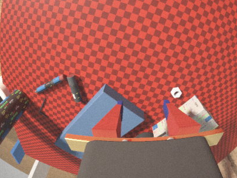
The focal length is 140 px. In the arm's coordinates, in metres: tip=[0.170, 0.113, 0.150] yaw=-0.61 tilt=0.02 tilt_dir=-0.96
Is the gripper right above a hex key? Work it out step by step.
Hex key: pixel (41, 107)
Where the gripper would land: (139, 74)
Gap right in the image ≈ -0.212 m
Gap up in the image ≈ -0.075 m
Image right, in the arm's axes = (cos(yaw), sin(yaw)) = (cos(-0.61), sin(-0.61)) = (0.820, -0.573)
Image up, in the arm's axes = (-sin(yaw), cos(yaw)) = (0.573, 0.820)
Move = gap right * image right + gap up * image up = -0.212 * (0.820, -0.573) + (-0.075) * (0.573, 0.820) = (-0.217, 0.060) m
Goal = tip + move = (0.170, 0.113) + (-0.217, 0.060) = (-0.047, 0.173) m
Distance to move = sqrt((-0.217)^2 + 0.060^2) = 0.225 m
Lined up (within 0.02 m)? 0.225 >= 0.02, so no
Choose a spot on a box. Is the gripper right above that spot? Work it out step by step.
Box: pixel (97, 113)
Where the gripper would land: (139, 74)
Gap right in the image ≈ -0.073 m
Gap up in the image ≈ -0.060 m
Image right, in the arm's axes = (cos(yaw), sin(yaw)) = (cos(-0.61), sin(-0.61)) = (0.820, -0.573)
Image up, in the arm's axes = (-sin(yaw), cos(yaw)) = (0.573, 0.820)
Move = gap right * image right + gap up * image up = -0.073 * (0.820, -0.573) + (-0.060) * (0.573, 0.820) = (-0.094, -0.007) m
Goal = tip + move = (0.170, 0.113) + (-0.094, -0.007) = (0.076, 0.106) m
Distance to move = sqrt((-0.094)^2 + (-0.007)^2) = 0.094 m
Lined up (within 0.02 m)? 0.094 >= 0.02, so no
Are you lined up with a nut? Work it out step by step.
Nut: pixel (177, 94)
Where the gripper would land: (139, 74)
Gap right in the image ≈ 0.068 m
Gap up in the image ≈ -0.040 m
Image right, in the arm's axes = (cos(yaw), sin(yaw)) = (cos(-0.61), sin(-0.61)) = (0.820, -0.573)
Image up, in the arm's axes = (-sin(yaw), cos(yaw)) = (0.573, 0.820)
Move = gap right * image right + gap up * image up = 0.068 * (0.820, -0.573) + (-0.040) * (0.573, 0.820) = (0.033, -0.072) m
Goal = tip + move = (0.170, 0.113) + (0.033, -0.072) = (0.203, 0.041) m
Distance to move = sqrt(0.033^2 + (-0.072)^2) = 0.079 m
Lined up (within 0.02 m)? 0.079 >= 0.02, so no
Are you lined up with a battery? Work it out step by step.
Battery: pixel (74, 88)
Where the gripper would land: (139, 74)
Gap right in the image ≈ -0.109 m
Gap up in the image ≈ -0.017 m
Image right, in the arm's axes = (cos(yaw), sin(yaw)) = (cos(-0.61), sin(-0.61)) = (0.820, -0.573)
Image up, in the arm's axes = (-sin(yaw), cos(yaw)) = (0.573, 0.820)
Move = gap right * image right + gap up * image up = -0.109 * (0.820, -0.573) + (-0.017) * (0.573, 0.820) = (-0.099, 0.049) m
Goal = tip + move = (0.170, 0.113) + (-0.099, 0.049) = (0.071, 0.162) m
Distance to move = sqrt((-0.099)^2 + 0.049^2) = 0.110 m
Lined up (within 0.02 m)? 0.110 >= 0.02, so no
